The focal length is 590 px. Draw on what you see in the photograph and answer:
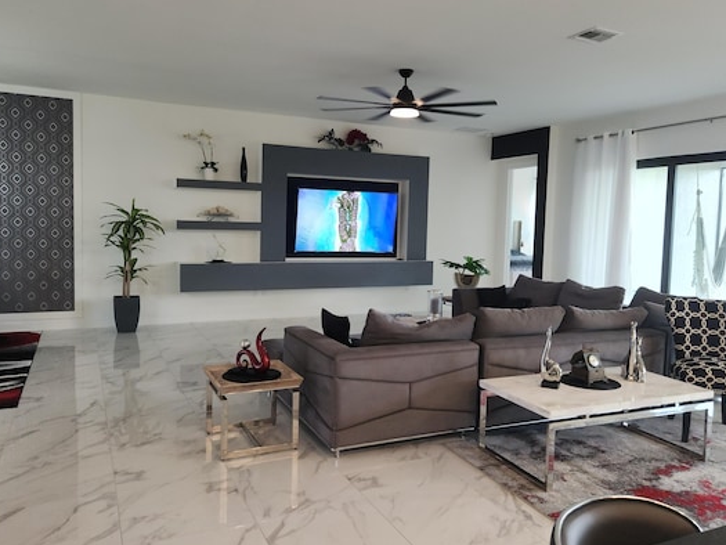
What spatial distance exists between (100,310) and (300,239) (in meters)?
2.69

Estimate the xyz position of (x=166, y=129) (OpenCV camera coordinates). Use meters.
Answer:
(-2.44, -1.78, 7.28)

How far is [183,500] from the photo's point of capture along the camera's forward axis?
2.91m

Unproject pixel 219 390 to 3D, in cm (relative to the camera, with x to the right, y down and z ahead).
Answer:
(-80, 66, 328)

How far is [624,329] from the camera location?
421cm

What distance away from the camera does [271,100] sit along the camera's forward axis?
6.87 meters

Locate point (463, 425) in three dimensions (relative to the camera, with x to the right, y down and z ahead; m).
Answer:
(0.64, 0.97, 3.74)

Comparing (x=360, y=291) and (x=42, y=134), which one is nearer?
(x=42, y=134)

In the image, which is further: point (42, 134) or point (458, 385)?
point (42, 134)

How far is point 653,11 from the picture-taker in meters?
3.80

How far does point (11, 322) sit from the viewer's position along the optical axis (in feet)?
22.0

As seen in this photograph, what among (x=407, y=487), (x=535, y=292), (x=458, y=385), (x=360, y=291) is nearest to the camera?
(x=407, y=487)

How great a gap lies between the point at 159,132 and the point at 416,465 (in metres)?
5.56

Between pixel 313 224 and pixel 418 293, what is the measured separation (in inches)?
81.1

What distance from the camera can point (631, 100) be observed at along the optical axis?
6.52 meters

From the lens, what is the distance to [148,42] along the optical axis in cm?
469

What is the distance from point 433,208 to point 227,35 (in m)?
5.13

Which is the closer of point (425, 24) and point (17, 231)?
point (425, 24)

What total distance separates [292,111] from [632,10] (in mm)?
4623

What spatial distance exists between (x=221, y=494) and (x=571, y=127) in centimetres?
697

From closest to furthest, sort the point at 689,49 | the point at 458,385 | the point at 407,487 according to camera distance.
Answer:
the point at 407,487 → the point at 458,385 → the point at 689,49

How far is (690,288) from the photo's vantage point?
6.78 metres

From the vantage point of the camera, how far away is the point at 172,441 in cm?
364
